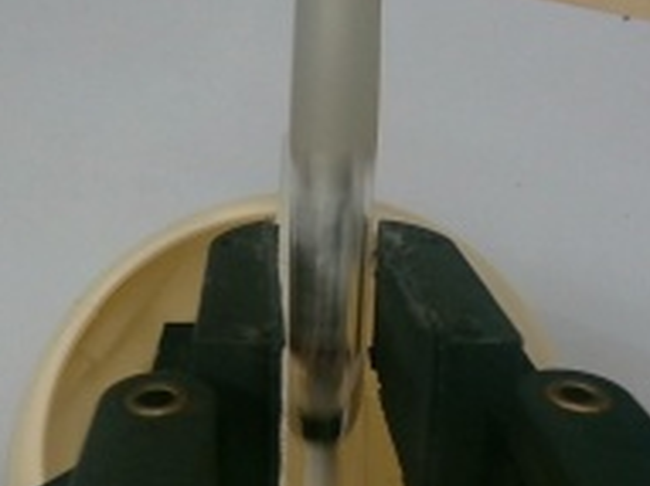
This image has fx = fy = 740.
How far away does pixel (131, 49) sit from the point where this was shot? It's 340 mm away.
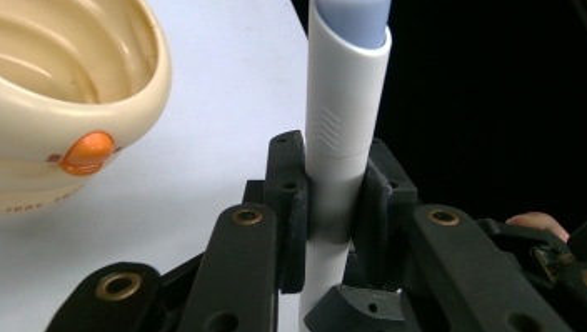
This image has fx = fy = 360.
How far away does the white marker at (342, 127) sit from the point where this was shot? It's 79 mm away.
